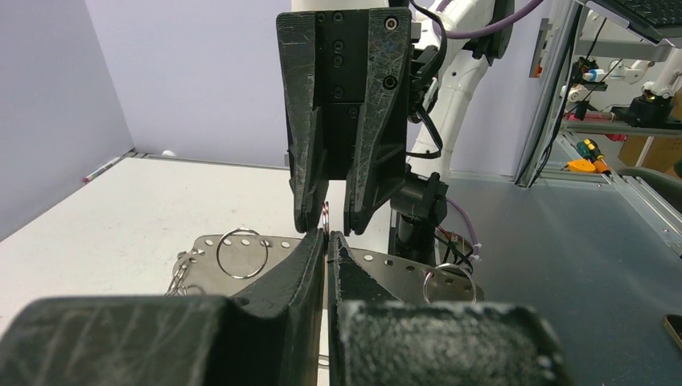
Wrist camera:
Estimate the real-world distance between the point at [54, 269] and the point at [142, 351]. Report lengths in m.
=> 0.714 m
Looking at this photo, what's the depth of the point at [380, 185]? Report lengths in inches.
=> 8.0 in
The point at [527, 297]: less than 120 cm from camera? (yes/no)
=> yes
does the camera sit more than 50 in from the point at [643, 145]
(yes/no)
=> yes
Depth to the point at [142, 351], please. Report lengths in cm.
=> 3.1 cm
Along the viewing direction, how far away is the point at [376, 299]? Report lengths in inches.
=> 3.0 in
